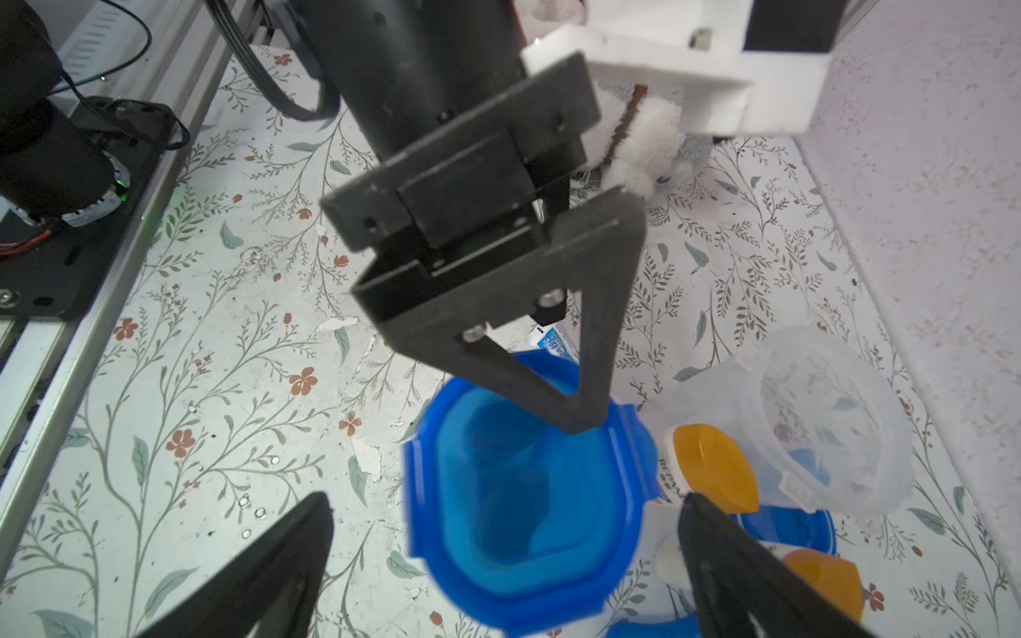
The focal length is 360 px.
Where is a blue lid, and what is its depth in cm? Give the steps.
Position in the image: (525, 530)
Endpoints: (403, 496), (640, 531)
Apparent size = √((640 − 403)² + (531 − 496)²) = 240 px
Actual size ≈ 8.1 cm
Depth = focal length × actual size ÷ apparent size = 360 × 8.1 ÷ 240 = 12.2 cm
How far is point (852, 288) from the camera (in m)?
0.403
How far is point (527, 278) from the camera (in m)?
0.078
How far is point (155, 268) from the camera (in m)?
0.279
